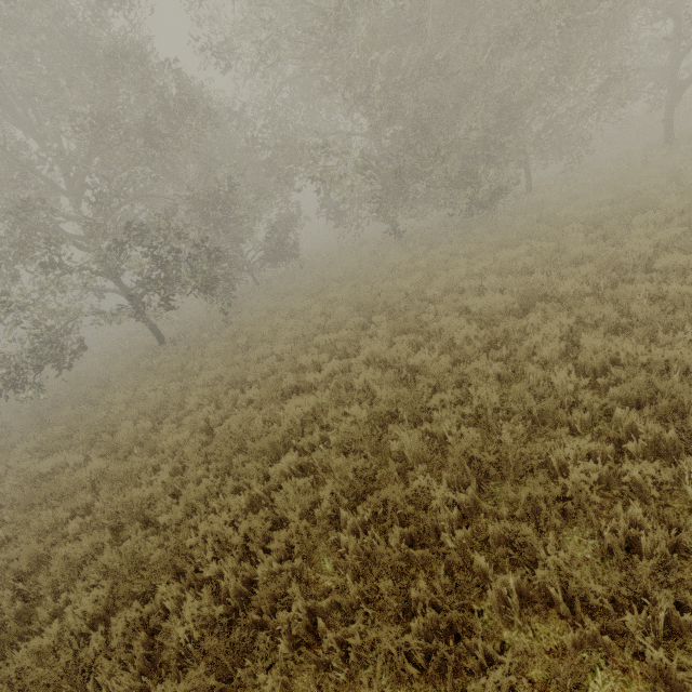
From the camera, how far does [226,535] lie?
4.65 meters

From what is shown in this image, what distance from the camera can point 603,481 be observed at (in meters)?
3.78

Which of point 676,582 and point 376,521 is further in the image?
point 376,521

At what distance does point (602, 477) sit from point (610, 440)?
2.06ft

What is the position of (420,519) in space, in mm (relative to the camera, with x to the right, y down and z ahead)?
(911, 2134, 4254)

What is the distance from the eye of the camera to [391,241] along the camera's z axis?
19797 millimetres

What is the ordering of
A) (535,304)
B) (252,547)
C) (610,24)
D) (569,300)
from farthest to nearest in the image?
1. (610,24)
2. (535,304)
3. (569,300)
4. (252,547)

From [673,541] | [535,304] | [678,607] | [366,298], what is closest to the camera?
[678,607]

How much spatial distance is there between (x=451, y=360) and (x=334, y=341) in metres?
4.13

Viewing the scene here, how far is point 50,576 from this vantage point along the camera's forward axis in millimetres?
5613

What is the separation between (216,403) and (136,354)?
12364 mm

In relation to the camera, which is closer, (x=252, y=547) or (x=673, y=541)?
(x=673, y=541)

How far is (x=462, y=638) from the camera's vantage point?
309cm

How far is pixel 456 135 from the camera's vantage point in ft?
44.5

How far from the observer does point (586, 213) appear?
11.4 metres

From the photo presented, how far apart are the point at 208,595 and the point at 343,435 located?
2.72m

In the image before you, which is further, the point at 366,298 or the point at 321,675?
the point at 366,298

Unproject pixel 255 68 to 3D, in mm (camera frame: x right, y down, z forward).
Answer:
(-3563, -10946, 13656)

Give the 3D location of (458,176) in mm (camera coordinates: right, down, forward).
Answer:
(4932, -7386, 15102)

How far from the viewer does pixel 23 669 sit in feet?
13.0

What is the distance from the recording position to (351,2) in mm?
10758

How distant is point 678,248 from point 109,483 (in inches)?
505

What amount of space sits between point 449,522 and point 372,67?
15452 millimetres
